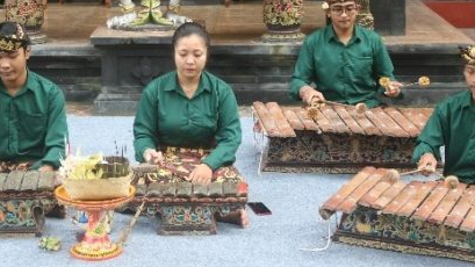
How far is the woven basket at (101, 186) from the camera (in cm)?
481.2
